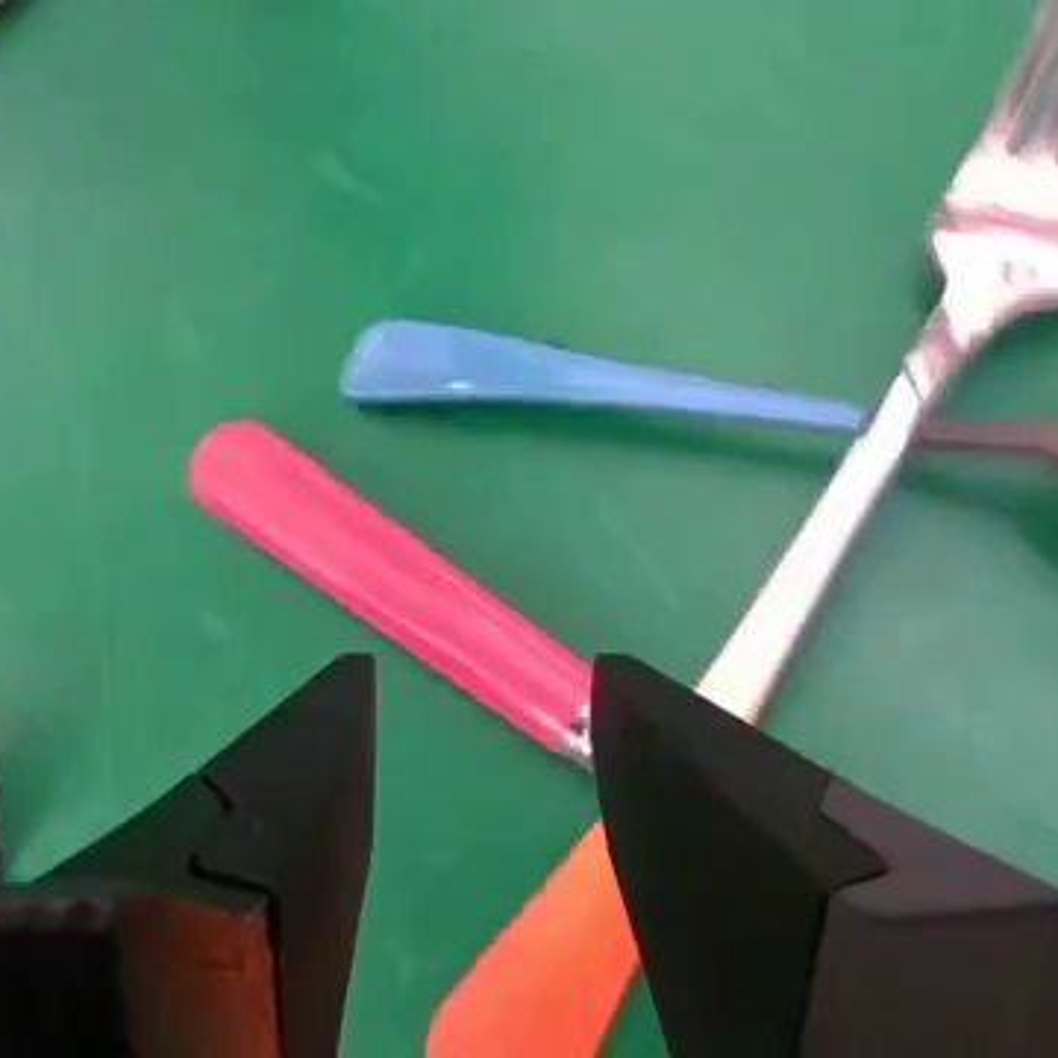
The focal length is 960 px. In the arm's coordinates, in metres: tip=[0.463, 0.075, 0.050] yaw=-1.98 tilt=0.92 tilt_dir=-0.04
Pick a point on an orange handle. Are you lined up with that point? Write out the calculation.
Orange handle: at (536, 947)
Spot straight below the gripper: (590, 775)
Gap right in the image: about -0.009 m
Gap up in the image: about -0.024 m
Image right, in the arm's axes = (cos(yaw), sin(yaw)) = (cos(-1.98), sin(-1.98)) = (-0.398, -0.917)
Image up, in the arm's axes = (-sin(yaw), cos(yaw)) = (0.917, -0.398)
Move = gap right * image right + gap up * image up = -0.009 * (-0.398, -0.917) + (-0.024) * (0.917, -0.398) = (-0.018, 0.018) m
Target = tip + move = (0.463, 0.075) + (-0.018, 0.018) = (0.445, 0.093) m
Distance to move = sqrt((-0.018)^2 + 0.018^2) = 0.025 m
Lined up (within 0.02 m)? 0.025 >= 0.02, so no
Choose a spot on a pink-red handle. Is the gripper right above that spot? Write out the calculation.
Pink-red handle: at (389, 589)
Spot straight below the gripper: (590, 775)
Gap right in the image: about -0.029 m
Gap up in the image: about 0.032 m
Image right, in the arm's axes = (cos(yaw), sin(yaw)) = (cos(-1.98), sin(-1.98)) = (-0.398, -0.917)
Image up, in the arm's axes = (-sin(yaw), cos(yaw)) = (0.917, -0.398)
Move = gap right * image right + gap up * image up = -0.029 * (-0.398, -0.917) + 0.032 * (0.917, -0.398) = (0.041, 0.014) m
Target = tip + move = (0.463, 0.075) + (0.041, 0.014) = (0.504, 0.089) m
Distance to move = sqrt(0.041^2 + 0.014^2) = 0.043 m
Lined up (within 0.02 m)? 0.043 >= 0.02, so no
